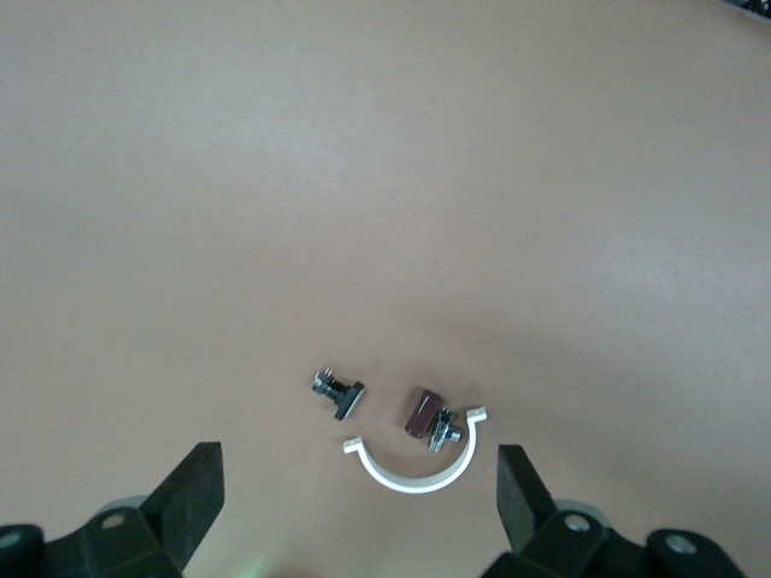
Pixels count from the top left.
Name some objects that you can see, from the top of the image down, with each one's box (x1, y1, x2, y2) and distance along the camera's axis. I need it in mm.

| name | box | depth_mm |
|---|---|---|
| black metal knob | [312, 368, 365, 420] | 625 |
| white curved handle | [343, 407, 487, 494] | 643 |

